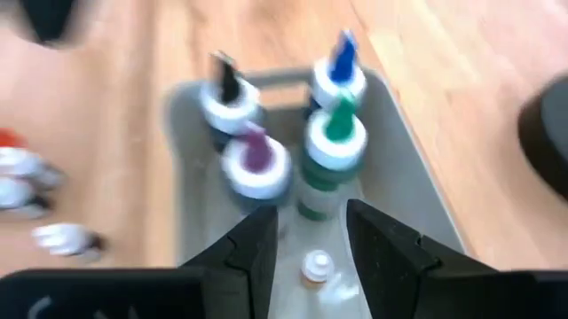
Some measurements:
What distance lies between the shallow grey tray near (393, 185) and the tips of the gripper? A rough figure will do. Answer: around 9cm
